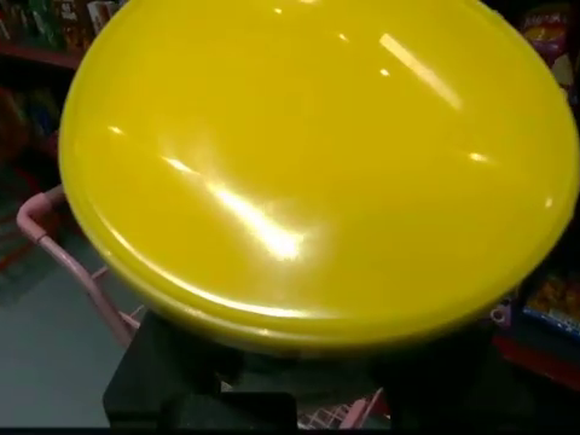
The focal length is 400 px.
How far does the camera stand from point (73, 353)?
145.1 cm

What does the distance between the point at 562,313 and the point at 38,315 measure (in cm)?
181.4

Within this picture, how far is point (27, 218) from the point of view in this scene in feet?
2.03

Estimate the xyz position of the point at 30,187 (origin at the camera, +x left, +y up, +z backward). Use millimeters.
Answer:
(1502, 171, -2152)

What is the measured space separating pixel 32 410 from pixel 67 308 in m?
0.42

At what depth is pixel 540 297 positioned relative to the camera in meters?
0.86

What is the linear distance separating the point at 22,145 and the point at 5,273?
2.037 ft

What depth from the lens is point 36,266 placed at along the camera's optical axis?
1775 mm

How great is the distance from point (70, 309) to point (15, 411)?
41.8 cm

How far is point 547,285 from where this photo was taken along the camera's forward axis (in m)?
0.88

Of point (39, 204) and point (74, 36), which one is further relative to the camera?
point (74, 36)

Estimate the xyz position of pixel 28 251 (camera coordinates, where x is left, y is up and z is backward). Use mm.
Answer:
(1296, -172, -1833)

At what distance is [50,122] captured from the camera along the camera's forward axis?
64.36 inches

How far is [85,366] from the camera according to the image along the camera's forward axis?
1410mm

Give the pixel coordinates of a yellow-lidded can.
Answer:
[319,169]

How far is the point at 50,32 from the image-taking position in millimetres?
1201

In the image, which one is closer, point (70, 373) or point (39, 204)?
point (39, 204)
